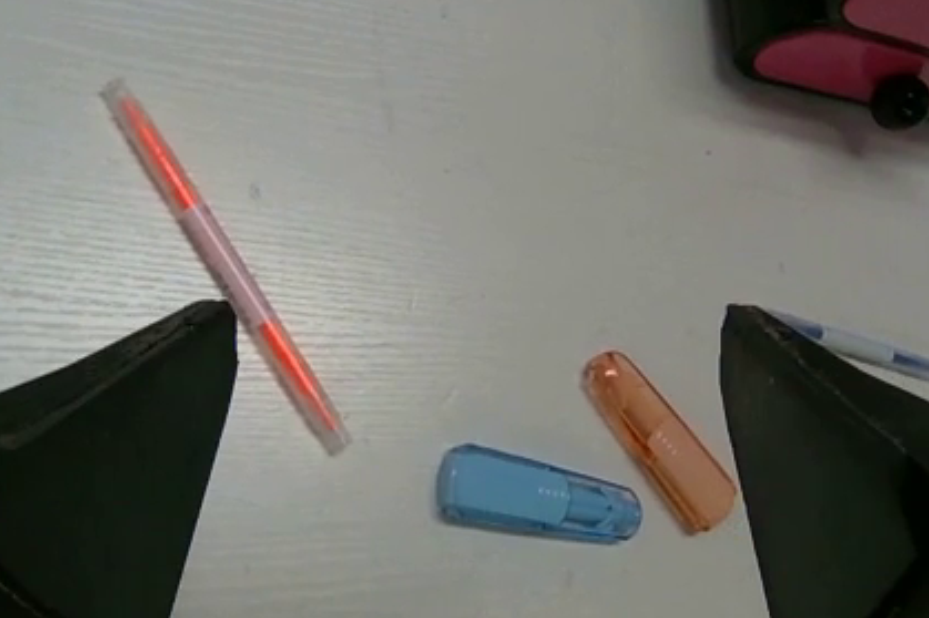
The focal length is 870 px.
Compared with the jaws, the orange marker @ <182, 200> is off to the left.
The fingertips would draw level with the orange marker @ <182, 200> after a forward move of 12 centimeters.
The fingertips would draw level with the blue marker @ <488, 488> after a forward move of 5 centimeters.
